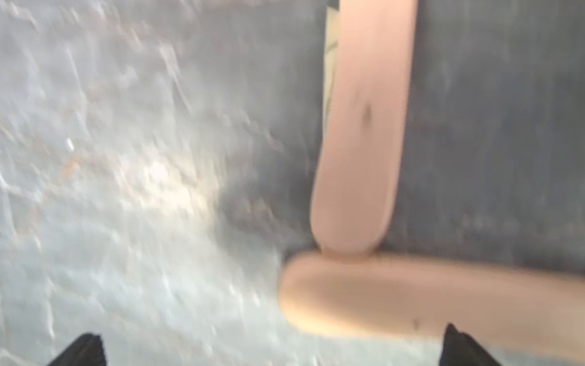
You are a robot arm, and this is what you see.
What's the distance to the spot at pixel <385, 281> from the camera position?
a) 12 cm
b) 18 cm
a)
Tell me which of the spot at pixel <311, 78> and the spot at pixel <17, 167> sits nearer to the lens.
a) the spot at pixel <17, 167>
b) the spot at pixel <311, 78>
b)
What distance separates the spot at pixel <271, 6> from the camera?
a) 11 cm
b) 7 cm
a)
